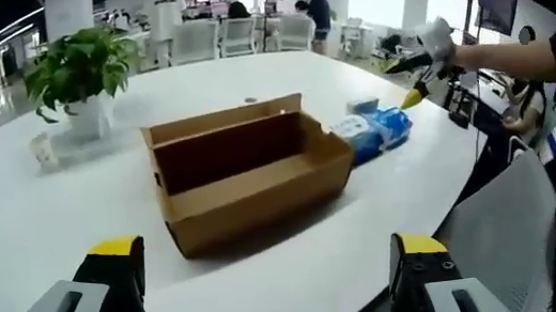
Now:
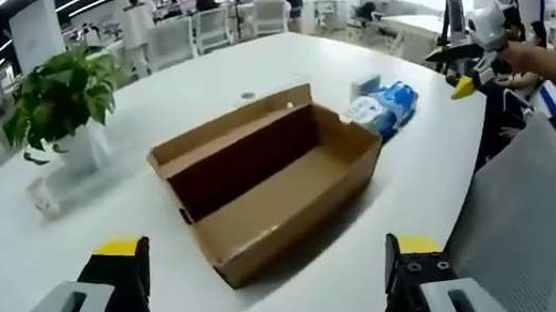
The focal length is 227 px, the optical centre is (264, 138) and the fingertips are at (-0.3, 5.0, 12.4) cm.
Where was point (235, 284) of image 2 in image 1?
[187, 253]
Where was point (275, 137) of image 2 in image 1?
[258, 135]
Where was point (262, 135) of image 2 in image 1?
[246, 130]
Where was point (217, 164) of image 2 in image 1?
[201, 146]
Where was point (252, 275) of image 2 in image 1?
[206, 248]
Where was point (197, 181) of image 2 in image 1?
[179, 157]
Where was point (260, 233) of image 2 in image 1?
[218, 204]
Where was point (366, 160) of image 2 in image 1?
[336, 167]
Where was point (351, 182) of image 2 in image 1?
[320, 184]
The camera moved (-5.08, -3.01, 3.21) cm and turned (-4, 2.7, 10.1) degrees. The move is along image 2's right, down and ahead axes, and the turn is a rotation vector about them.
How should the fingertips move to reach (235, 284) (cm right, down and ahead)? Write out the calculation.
Match in image 1: (187, 253)
Lens distortion: too large to triangulate
Depth by eye ~ 23.7 cm
Right of the camera ~ -3.5 cm
Down from the camera ~ 18.1 cm
Offset = (right, down, depth) - fingertips = (-3.5, 18.1, 23.7) - (-0.3, 5.0, 12.4) = (-3.2, 13.1, 11.3) cm
Would the fingertips close on that exact spot? no
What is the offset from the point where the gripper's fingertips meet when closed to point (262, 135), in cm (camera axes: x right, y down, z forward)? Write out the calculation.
Match in image 1: (246, 130)
Lens distortion: small
With the camera's turn undone = (246, 130) rotated by (4, -2.7, -10.1) degrees = (233, 118)
Parallax in x = 233 - 262 = -29 px
Pixels from centre = 233 - 264 = -31 px
Depth = (focal length * move right - pixels from centre * move ahead) / parallax = (227 * (-5.08) - (-31) * 3.21) / (-29) = (-1153.16 - (-99.51)) / (-29) = -1053.65 / (-29) = 36.3 cm
Right of the camera = (x - centre x) * depth / focal length = (262 - 264) * 36.3 / 227 = -0.3 cm
Down from the camera = (y - centre y) * depth / focal length = (135 - 138) * 36.3 / 227 = -0.5 cm
Offset = (right, down, depth) - fingertips = (-0.3, -0.5, 36.3) - (-0.3, 5.0, 12.4) = (0.0, -5.5, 23.9) cm
Would the fingertips close on that exact spot? no
